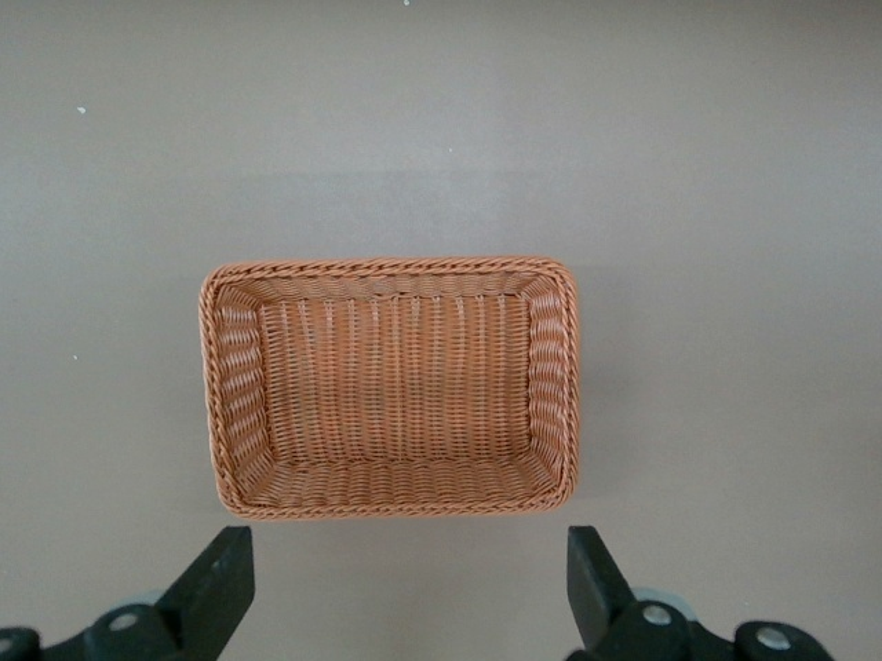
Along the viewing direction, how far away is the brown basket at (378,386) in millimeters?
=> 549
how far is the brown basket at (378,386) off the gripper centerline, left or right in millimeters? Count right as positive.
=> -59
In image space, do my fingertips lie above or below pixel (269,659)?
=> above
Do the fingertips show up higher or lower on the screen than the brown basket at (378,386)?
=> lower
